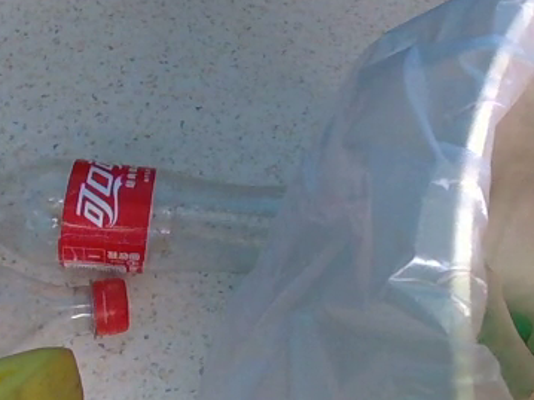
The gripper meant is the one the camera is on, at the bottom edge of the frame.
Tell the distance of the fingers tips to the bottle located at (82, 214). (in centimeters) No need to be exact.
24 centimetres.
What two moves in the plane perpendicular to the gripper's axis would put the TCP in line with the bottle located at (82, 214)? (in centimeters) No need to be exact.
Left 12 centimetres and down 9 centimetres.
